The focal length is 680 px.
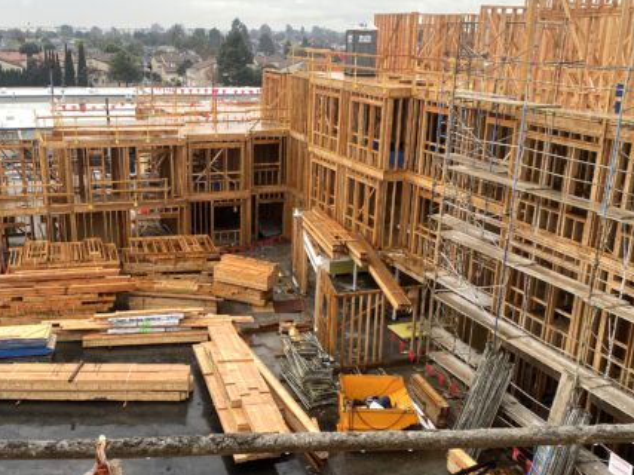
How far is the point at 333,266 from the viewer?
932 inches

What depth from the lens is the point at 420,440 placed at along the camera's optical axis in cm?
282

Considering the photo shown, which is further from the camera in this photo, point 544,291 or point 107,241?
point 107,241

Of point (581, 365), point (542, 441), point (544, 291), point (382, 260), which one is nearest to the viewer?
point (542, 441)

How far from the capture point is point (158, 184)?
32.0 meters

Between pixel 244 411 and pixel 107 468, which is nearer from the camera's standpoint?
pixel 107 468

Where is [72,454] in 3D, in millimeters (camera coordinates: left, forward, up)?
(987, 2627, -876)

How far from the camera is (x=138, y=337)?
22206 millimetres

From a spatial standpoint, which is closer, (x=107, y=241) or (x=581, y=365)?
(x=581, y=365)

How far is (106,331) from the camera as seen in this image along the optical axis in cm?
2213

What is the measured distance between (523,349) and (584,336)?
1.74 meters

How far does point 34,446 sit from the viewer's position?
2.64m

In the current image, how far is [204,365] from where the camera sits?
2013 centimetres

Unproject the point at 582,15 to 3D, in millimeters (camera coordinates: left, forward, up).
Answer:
(-6509, 17657, 5448)

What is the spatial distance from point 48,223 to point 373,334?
15.6 metres

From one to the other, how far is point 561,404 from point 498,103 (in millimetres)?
7665

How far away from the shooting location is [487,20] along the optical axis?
2472 cm

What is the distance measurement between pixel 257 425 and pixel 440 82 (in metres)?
12.1

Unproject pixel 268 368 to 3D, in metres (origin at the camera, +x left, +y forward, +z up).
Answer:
(1.52, 20.71, -4.05)

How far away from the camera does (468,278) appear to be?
20409 millimetres

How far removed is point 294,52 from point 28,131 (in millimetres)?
31060

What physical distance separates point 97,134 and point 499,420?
67.4ft

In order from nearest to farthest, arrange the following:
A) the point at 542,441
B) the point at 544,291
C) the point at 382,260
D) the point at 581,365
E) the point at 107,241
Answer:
the point at 542,441
the point at 581,365
the point at 544,291
the point at 382,260
the point at 107,241
